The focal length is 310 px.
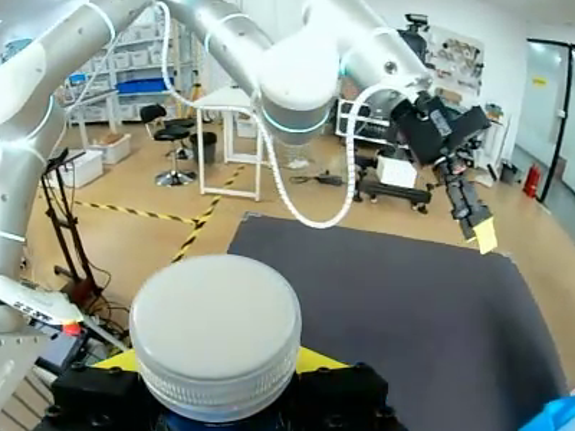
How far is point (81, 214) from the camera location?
1.88 metres

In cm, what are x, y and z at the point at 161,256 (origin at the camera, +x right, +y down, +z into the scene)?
(-71.4, 23.2, 162.3)

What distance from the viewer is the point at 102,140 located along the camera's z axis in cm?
267.3

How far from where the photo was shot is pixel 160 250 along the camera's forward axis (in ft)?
5.47

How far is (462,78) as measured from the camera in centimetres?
357.6

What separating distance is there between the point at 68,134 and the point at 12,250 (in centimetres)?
424.2

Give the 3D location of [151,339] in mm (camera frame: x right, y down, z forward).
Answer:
(-31, 29, 61)

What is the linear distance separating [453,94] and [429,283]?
4.33 m

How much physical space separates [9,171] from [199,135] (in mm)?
1891

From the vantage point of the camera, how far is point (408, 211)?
244.5 cm

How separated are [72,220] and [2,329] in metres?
0.94

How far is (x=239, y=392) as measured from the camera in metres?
0.06

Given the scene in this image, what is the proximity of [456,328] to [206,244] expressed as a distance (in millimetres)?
1552

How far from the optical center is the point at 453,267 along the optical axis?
0.56 meters

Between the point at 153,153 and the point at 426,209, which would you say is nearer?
the point at 426,209

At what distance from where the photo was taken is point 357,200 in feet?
8.22

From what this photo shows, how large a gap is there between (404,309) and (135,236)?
1729 mm

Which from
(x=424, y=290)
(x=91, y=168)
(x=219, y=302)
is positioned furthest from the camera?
(x=91, y=168)

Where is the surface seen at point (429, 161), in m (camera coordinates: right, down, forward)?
(0.159, -0.061, 0.310)

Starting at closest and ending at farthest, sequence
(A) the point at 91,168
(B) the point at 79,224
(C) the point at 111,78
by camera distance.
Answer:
(B) the point at 79,224 → (A) the point at 91,168 → (C) the point at 111,78

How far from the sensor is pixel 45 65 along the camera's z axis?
11.74 inches

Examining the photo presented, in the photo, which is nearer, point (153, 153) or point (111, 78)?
point (153, 153)

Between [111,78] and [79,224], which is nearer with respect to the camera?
[79,224]
